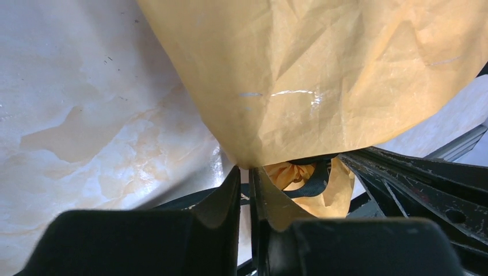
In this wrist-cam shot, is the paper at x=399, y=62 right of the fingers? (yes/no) yes
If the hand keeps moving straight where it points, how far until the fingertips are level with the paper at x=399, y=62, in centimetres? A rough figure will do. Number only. 4
